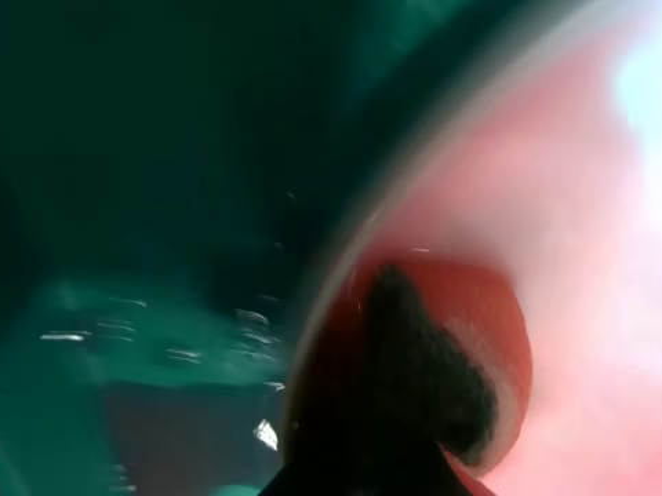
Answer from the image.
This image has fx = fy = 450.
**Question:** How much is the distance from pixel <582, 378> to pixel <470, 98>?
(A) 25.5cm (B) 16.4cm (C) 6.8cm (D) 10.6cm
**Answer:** (C) 6.8cm

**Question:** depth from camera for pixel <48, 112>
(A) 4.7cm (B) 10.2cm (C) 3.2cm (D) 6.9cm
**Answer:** (D) 6.9cm

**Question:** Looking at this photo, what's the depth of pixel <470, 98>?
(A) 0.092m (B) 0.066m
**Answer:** (B) 0.066m

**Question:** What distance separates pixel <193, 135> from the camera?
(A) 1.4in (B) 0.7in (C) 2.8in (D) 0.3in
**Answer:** (C) 2.8in

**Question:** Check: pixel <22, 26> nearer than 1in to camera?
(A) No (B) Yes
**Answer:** (A) No

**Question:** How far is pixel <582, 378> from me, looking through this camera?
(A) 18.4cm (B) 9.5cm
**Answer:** (B) 9.5cm

